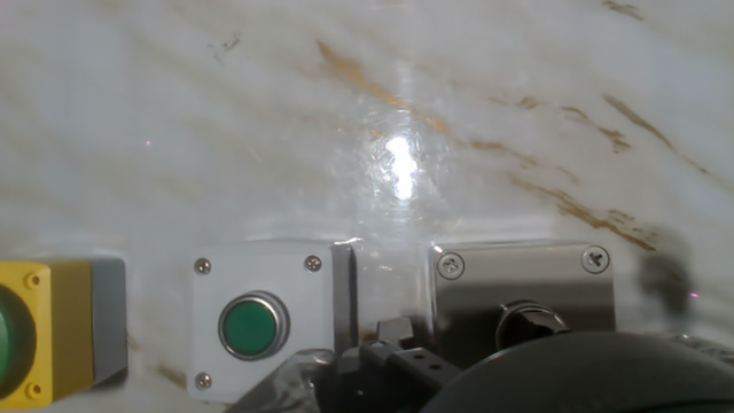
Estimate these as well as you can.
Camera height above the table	310 mm.
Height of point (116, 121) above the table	0 mm.
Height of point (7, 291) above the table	73 mm.
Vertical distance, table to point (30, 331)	72 mm.
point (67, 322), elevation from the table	55 mm.
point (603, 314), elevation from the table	86 mm.
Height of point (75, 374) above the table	49 mm.
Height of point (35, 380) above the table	68 mm.
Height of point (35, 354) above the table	68 mm.
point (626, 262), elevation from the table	0 mm.
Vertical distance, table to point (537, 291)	87 mm.
